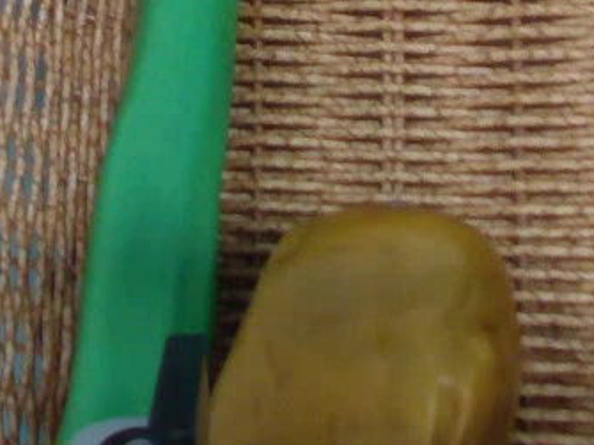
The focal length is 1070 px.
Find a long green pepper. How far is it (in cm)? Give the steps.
Position in the image: (162, 153)
Edge pixels: (113, 135), (223, 154)
Size in the image = sqrt((223 - 113)**2 + (154 - 135)**2) = 112 px
Actual size ~ 2.4 cm
Depth = focal length * actual size / size in the image = 1070 * 2.4 / 112 = 22.9 cm
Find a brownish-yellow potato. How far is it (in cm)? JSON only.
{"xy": [380, 364], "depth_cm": 19.9}
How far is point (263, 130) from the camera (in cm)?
25.9
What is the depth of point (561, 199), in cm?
24.1
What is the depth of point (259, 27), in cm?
26.2
